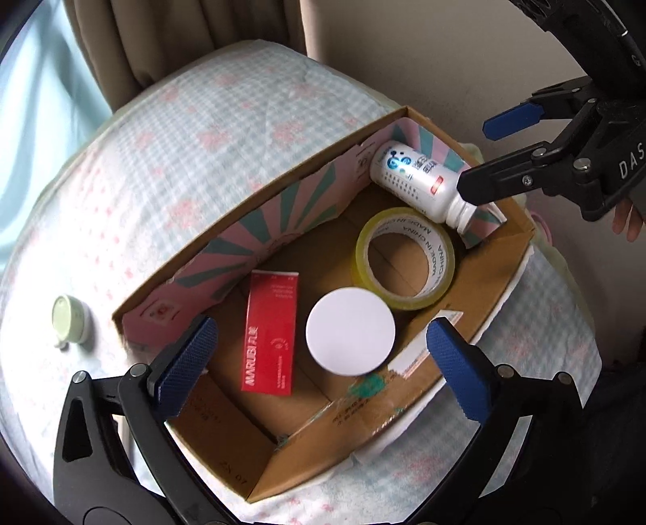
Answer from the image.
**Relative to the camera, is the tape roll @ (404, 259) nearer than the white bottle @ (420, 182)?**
no

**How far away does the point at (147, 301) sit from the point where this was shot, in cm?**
14.9 cm

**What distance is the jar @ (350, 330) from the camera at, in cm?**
17.7 cm

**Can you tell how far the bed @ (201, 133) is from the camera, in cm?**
30.8 cm

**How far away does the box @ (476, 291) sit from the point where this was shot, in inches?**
6.6 in

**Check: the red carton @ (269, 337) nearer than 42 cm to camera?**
yes

